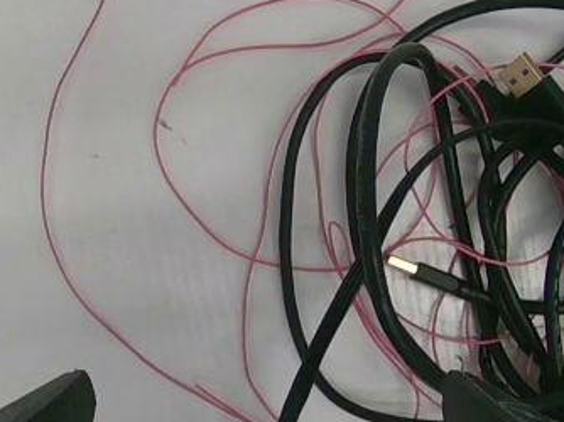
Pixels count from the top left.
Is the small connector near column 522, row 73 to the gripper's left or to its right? Right
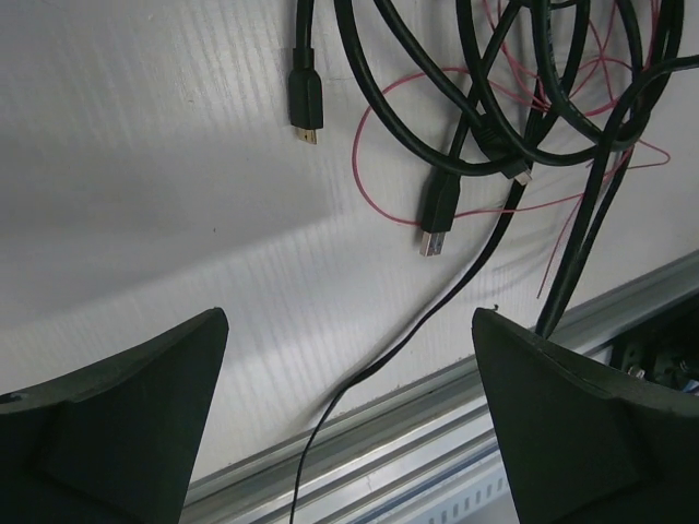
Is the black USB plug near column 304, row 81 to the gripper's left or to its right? Left
